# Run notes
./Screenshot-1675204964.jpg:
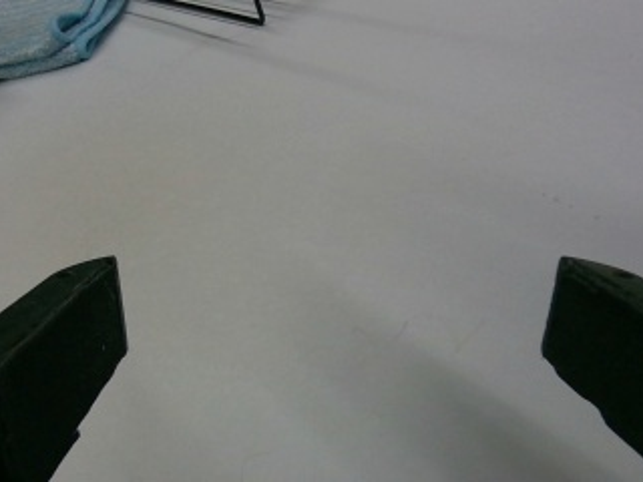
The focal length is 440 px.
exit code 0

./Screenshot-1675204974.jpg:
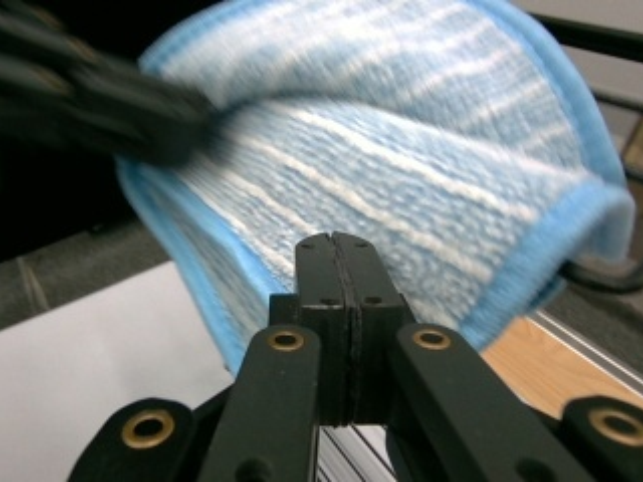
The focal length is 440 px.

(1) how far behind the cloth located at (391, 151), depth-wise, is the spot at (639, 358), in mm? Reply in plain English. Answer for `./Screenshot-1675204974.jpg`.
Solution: Something like 1012 mm.
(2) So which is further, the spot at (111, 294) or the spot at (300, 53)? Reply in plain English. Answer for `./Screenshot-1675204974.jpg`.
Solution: It would be the spot at (111, 294).
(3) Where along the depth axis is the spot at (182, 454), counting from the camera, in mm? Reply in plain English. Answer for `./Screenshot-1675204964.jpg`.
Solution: Maybe 140 mm.
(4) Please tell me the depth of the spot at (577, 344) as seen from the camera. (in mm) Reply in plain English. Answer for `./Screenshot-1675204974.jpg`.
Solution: 430 mm from the camera.
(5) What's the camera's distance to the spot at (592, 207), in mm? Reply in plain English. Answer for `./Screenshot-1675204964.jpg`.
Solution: It's 171 mm away.
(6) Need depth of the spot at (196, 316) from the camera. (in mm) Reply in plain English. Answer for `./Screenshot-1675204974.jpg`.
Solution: Maybe 425 mm.
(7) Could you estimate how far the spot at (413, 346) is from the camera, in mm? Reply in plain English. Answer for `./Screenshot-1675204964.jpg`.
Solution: The depth is 150 mm.
